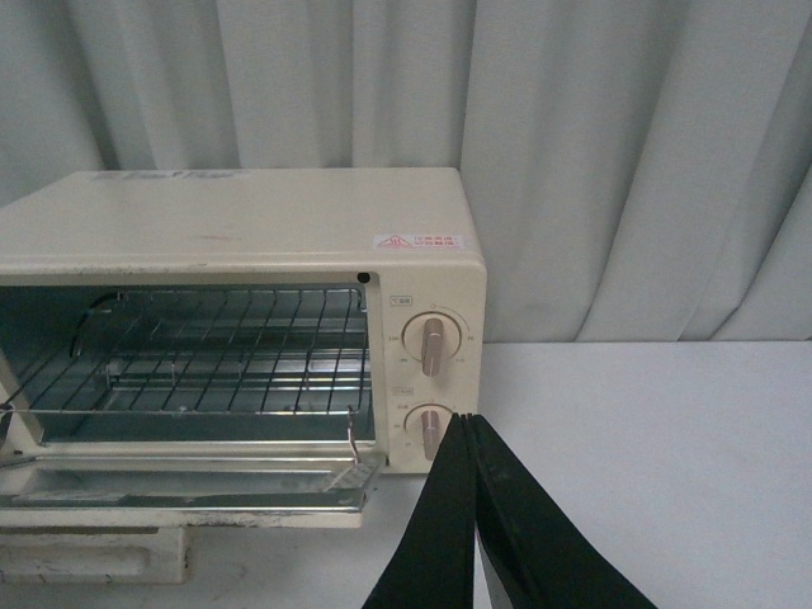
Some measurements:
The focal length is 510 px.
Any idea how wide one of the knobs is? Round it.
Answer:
0.04 metres
